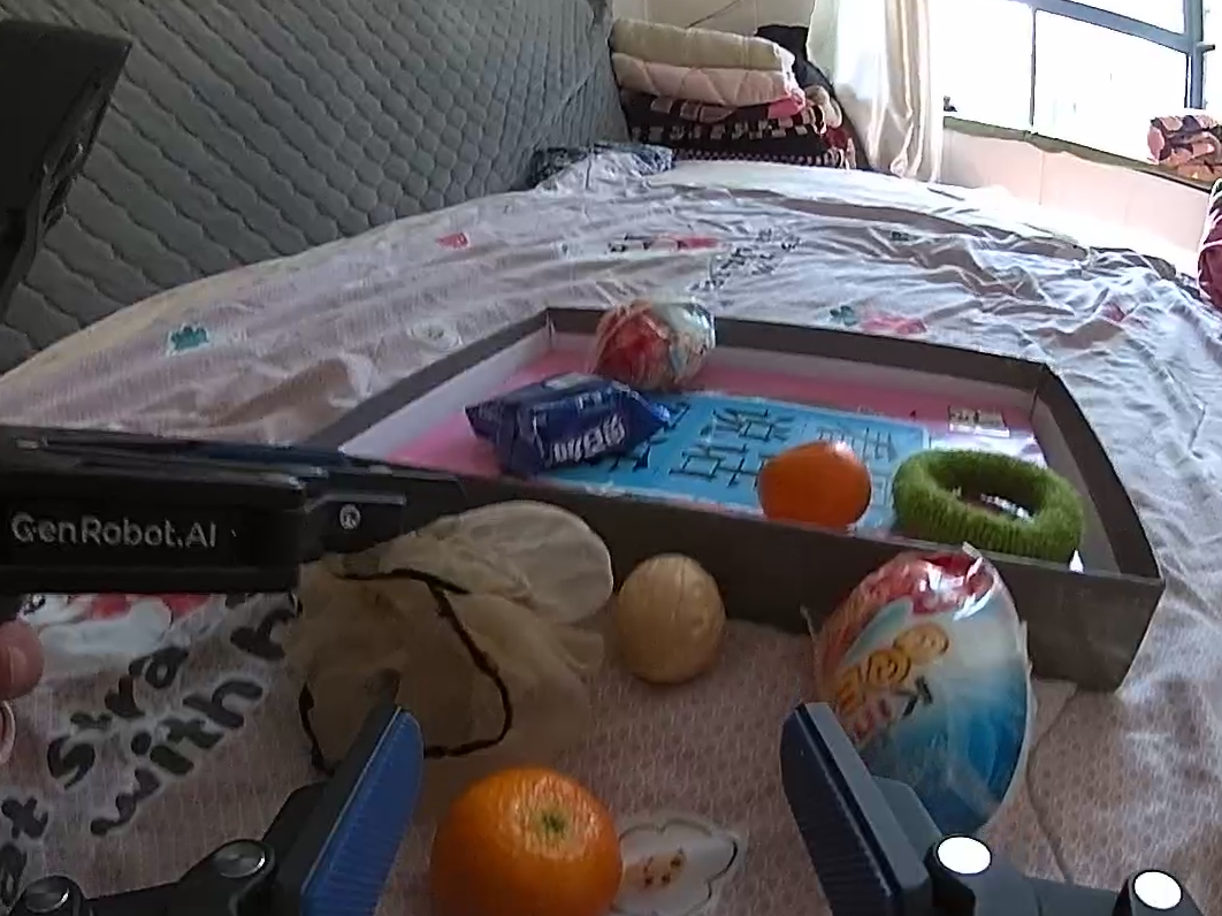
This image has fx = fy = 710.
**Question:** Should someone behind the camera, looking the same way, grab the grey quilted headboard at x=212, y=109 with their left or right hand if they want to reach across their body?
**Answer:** Right.

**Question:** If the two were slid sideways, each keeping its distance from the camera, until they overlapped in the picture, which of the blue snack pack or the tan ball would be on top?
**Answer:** The tan ball.

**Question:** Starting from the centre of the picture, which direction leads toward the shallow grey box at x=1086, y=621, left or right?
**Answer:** Right.

